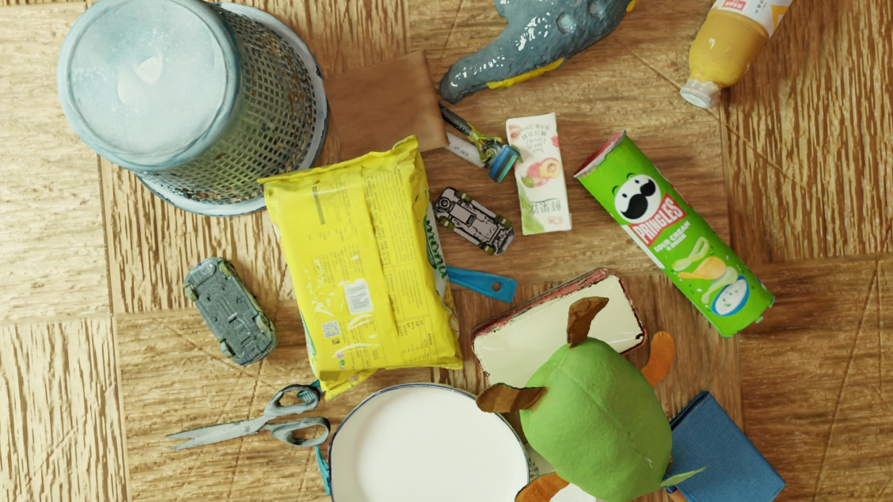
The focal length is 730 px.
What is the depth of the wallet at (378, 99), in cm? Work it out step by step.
Edges: (331, 126), (437, 98)
True size ≈ 11.4 cm
Size in pixels = √((437 − 331)² + (126 − 98)²) = 110 px
Distance from the camera = focal length × true size ÷ size in pixels = 730 × 11.4 ÷ 110 = 75.7 cm
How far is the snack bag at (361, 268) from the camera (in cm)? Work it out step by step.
Edges: (343, 160), (401, 368)
True size ≈ 21.1 cm
Size in pixels = √((401 − 343)² + (368 − 160)²) = 216 px
Distance from the camera = focal length × true size ÷ size in pixels = 730 × 21.1 ÷ 216 = 71.3 cm
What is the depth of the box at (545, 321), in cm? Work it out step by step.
Edges: (478, 362), (632, 301)
True size ≈ 17.0 cm
Size in pixels = √((632 − 478)² + (362 − 301)²) = 166 px
Distance from the camera = focal length × true size ÷ size in pixels = 730 × 17.0 ÷ 166 = 74.8 cm
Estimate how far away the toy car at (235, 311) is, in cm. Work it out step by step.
Edges: (198, 263), (262, 359)
True size ≈ 12.1 cm
Size in pixels = √((262 − 198)² + (359 − 263)²) = 115 px
Distance from the camera = focal length × true size ÷ size in pixels = 730 × 12.1 ÷ 115 = 76.8 cm
